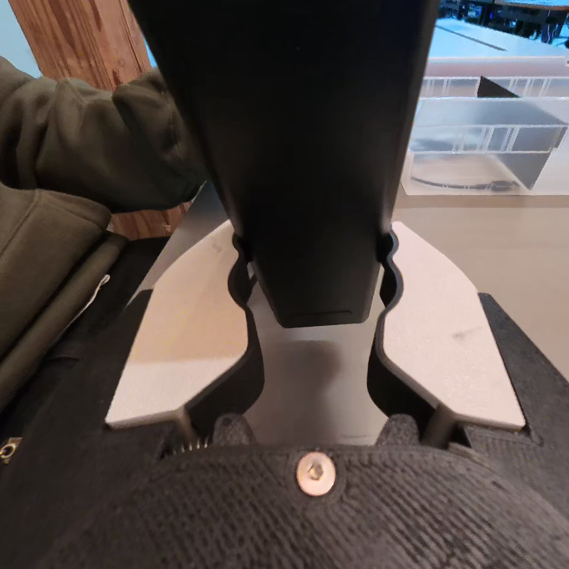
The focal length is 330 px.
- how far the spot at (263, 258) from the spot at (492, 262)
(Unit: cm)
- I'd say 22.5cm.
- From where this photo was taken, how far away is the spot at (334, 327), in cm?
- Roughly 22.2cm.
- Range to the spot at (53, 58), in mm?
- Close to 704mm.
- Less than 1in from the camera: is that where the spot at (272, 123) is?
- Nope.
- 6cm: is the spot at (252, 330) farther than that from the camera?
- Yep.
